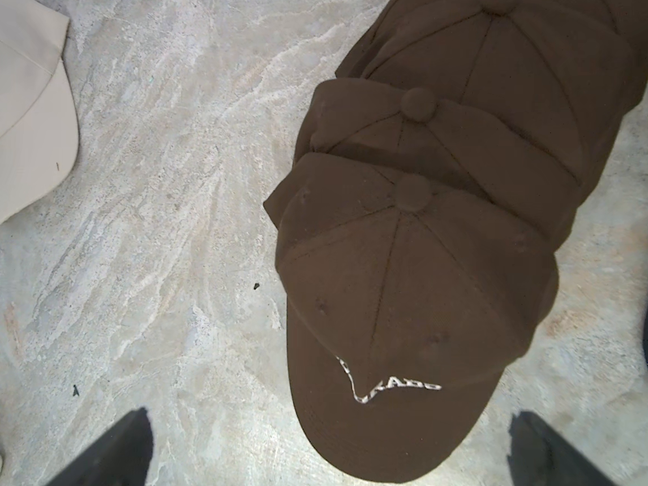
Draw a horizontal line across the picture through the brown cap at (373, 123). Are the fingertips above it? No.
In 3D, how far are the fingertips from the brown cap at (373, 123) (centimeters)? ~12.8 centimetres.
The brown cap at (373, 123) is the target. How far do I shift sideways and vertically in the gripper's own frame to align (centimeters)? 1.6 centimetres to the right, 4.4 centimetres up.
